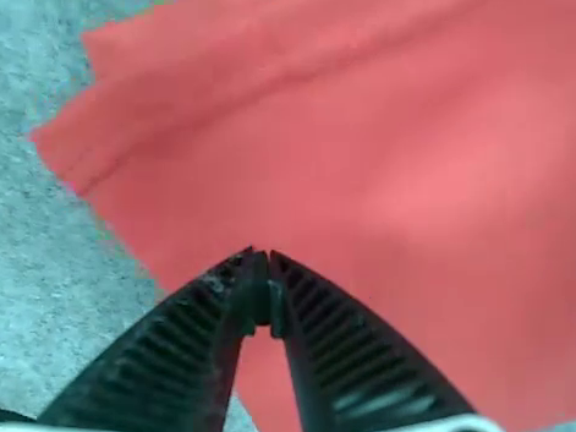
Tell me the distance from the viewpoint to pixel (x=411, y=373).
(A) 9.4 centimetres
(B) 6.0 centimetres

A

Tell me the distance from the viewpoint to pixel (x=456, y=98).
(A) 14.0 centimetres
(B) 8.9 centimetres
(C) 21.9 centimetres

A

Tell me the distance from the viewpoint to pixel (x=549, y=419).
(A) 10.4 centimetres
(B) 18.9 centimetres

B

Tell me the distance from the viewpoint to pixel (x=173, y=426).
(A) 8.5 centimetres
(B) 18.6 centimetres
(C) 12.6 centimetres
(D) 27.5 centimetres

A

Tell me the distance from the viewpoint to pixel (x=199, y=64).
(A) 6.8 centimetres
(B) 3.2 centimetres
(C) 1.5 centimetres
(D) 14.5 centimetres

D

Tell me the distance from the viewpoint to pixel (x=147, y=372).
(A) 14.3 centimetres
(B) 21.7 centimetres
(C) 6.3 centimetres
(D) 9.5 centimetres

D

